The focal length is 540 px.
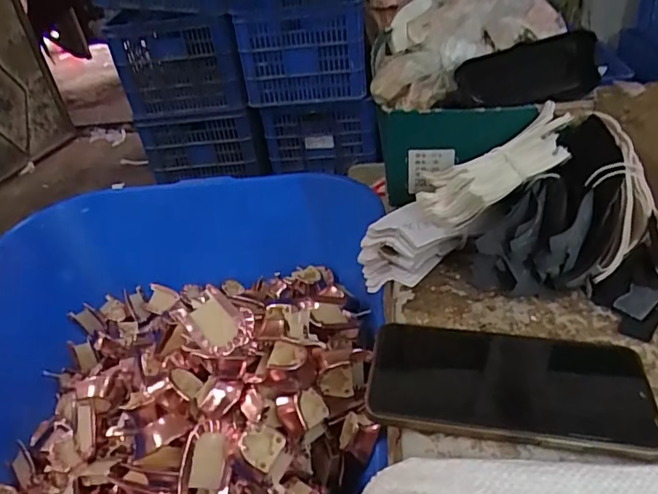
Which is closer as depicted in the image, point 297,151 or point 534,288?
point 534,288

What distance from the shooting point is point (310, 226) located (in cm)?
82.7

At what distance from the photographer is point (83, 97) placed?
2624 mm

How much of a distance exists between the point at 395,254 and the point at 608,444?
200 mm

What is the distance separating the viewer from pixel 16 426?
26.44 inches

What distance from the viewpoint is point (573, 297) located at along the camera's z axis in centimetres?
39.7

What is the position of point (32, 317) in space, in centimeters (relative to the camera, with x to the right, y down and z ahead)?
(-40.1, 9.5, 72.3)

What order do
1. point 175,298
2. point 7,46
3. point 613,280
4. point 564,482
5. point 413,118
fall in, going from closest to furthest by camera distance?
1. point 564,482
2. point 613,280
3. point 413,118
4. point 175,298
5. point 7,46

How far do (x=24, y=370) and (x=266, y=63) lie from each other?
1.462 meters

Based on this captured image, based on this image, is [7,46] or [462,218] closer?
[462,218]

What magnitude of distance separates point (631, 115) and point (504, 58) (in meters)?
0.273

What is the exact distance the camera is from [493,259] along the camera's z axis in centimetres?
38.7

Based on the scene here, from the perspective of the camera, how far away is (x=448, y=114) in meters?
0.465

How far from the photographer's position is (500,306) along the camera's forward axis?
0.395 meters

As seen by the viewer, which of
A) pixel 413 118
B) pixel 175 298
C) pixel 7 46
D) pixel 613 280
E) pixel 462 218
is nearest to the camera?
pixel 613 280

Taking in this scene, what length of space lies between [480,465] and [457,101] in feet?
0.986

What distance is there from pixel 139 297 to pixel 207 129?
3.894ft

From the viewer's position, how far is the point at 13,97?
6.669 feet

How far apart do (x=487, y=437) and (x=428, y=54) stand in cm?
34.2

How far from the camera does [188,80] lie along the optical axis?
63.58 inches

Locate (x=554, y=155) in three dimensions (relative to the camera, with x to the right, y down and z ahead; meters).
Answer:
(0.179, -0.072, 0.426)

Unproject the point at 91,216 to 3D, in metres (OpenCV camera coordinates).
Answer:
(-0.350, -0.045, 0.791)

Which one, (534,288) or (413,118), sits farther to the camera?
(413,118)
